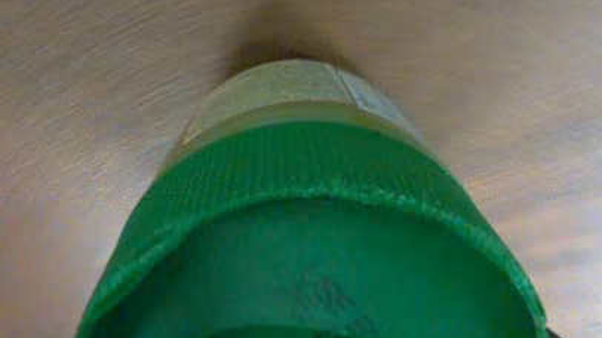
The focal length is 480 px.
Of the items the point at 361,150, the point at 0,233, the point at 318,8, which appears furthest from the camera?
the point at 0,233

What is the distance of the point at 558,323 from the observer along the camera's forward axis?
15.8 centimetres

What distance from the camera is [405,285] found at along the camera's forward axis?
0.219ft

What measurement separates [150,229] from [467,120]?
104mm

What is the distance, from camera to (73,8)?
141 mm

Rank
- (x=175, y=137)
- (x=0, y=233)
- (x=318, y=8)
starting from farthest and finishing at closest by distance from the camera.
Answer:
1. (x=0, y=233)
2. (x=175, y=137)
3. (x=318, y=8)

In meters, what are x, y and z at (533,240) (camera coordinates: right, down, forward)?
(0.073, 0.022, 0.147)

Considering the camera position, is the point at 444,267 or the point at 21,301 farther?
the point at 21,301

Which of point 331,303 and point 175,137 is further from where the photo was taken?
point 175,137

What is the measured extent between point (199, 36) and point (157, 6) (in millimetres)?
14

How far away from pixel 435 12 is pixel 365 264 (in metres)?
0.09

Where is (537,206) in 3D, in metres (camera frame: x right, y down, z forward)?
(0.072, 0.011, 0.143)

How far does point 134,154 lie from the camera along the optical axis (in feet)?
0.52

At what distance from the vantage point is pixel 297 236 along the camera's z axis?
2.64 inches

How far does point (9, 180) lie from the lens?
0.551 ft

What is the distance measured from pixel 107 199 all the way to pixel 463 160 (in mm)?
117

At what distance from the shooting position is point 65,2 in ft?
0.46

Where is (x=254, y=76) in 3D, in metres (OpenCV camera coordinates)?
(-0.012, -0.023, 0.121)

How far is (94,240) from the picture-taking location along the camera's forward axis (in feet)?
0.57

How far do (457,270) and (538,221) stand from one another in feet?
0.31

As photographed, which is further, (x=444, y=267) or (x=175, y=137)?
(x=175, y=137)

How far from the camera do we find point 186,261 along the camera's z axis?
0.07 m

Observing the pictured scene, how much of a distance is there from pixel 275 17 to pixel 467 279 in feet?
0.31
